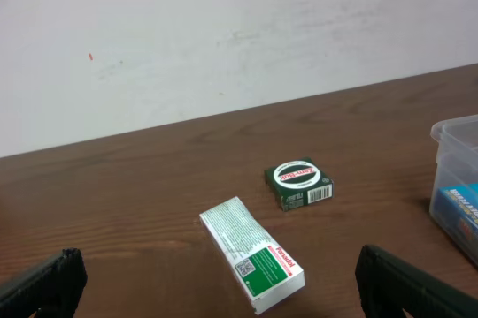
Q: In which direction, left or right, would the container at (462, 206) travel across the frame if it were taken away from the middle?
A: Right.
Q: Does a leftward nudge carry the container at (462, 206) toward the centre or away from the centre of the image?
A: Toward the centre.
